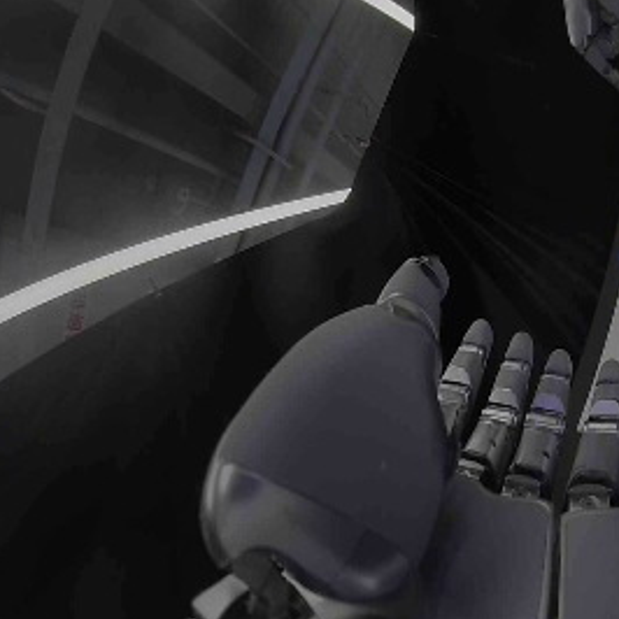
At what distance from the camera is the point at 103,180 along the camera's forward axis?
1880 mm

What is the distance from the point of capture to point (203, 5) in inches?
67.67

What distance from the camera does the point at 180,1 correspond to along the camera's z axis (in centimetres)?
161.2

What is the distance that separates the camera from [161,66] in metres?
1.721
